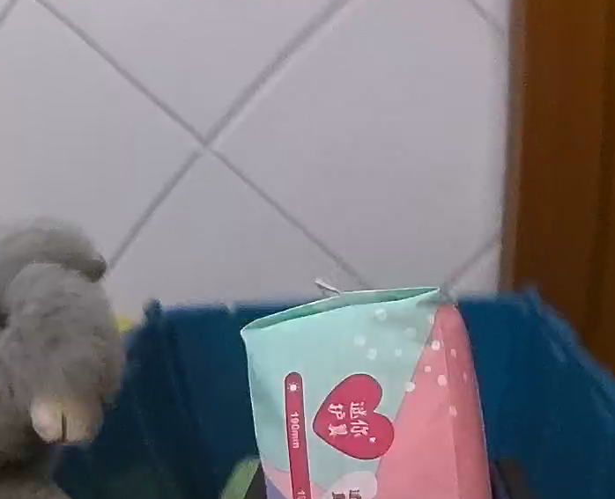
how far between the spot at pixel (x=11, y=109) and the spot at pixel (x=138, y=83)
Report lengths in millimetres. No need to be exact. Leave out the unit.
224

What distance separates the spot at pixel (x=18, y=283) from the spot at pixel (x=148, y=15)? Report lengths in millimetres. No need to be exact. Leave out the unit.
697

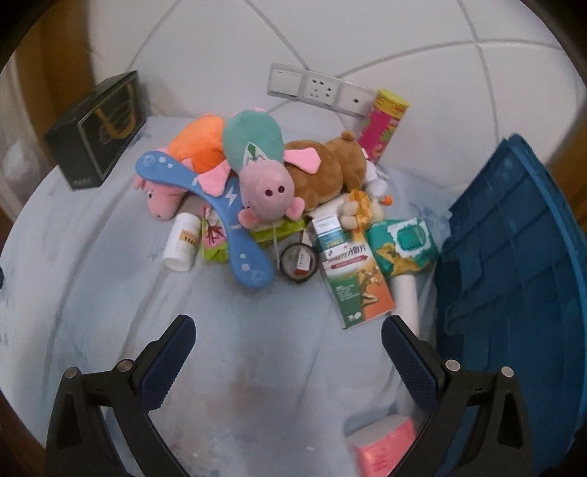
how far between the spot at pixel (x=223, y=143) and the spot at pixel (x=142, y=153)
Report lengths in millimetres. No need to be exact. Leave out the unit.
292

What distance separates the spot at pixel (x=206, y=344) from the spot at pixel (x=137, y=288)? Report lengths in millimetres. No need to be exact. Leave out the unit.
136

